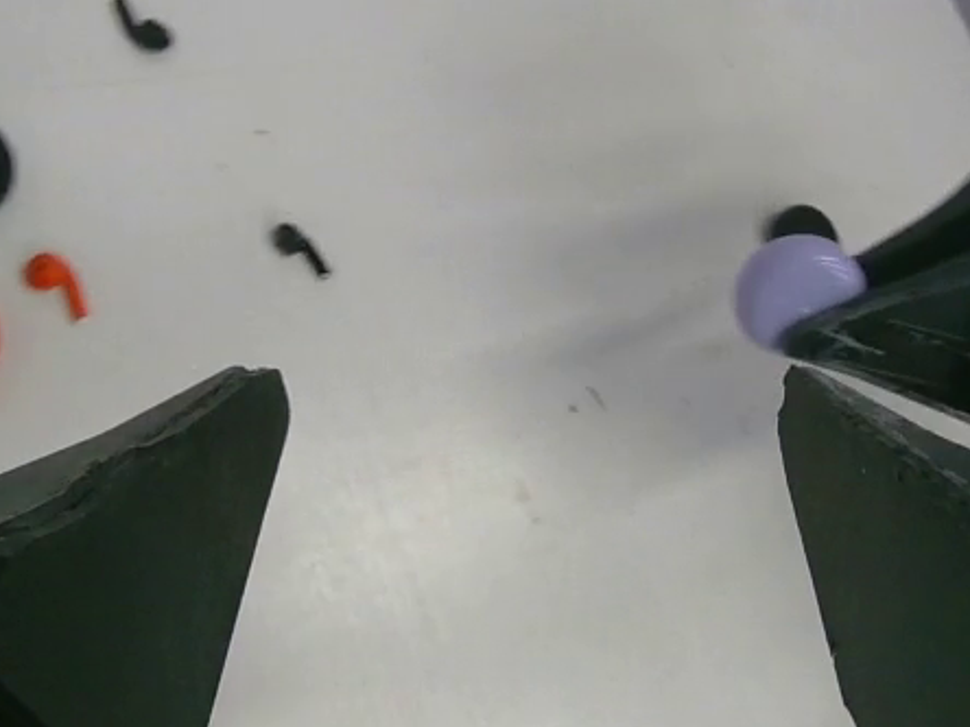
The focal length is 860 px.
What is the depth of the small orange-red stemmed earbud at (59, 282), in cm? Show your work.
Real size ≈ 2.7 cm
Endpoints: (31, 260), (86, 304)
Size in the image = √((86 - 31)² + (304 - 260)²) = 70 px
Depth = focal length × real size / size in the image = 860 × 2.7 / 70 = 33.2 cm
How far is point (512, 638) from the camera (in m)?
0.393
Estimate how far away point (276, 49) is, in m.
0.434
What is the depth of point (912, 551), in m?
0.096
